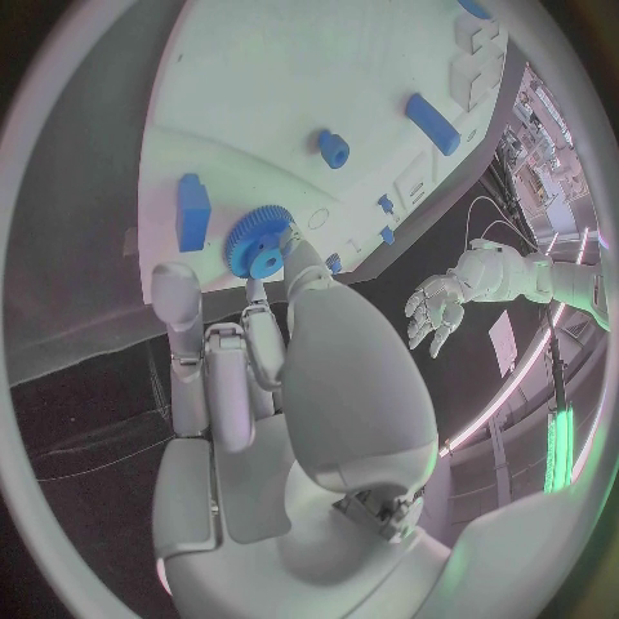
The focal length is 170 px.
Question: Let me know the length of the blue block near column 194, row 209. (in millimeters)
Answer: 29 millimeters

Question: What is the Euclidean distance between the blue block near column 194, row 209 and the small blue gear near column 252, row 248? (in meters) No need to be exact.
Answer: 0.06 meters

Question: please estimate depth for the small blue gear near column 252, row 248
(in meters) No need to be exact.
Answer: 0.12 meters

